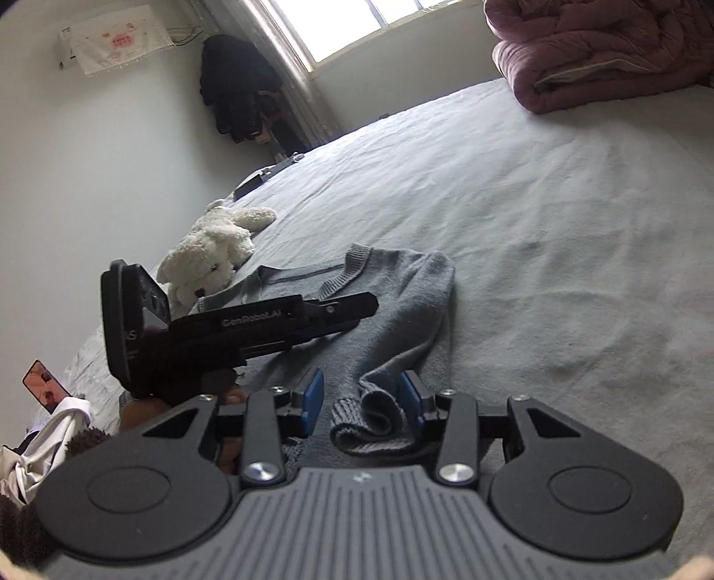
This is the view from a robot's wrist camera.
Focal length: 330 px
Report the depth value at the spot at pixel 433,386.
18.9 centimetres.
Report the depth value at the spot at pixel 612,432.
11.4 centimetres.
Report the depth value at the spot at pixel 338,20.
190.8 centimetres.
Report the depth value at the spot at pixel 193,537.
3.7 centimetres.
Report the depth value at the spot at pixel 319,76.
219.8 centimetres.
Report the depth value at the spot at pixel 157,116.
183.4 centimetres.
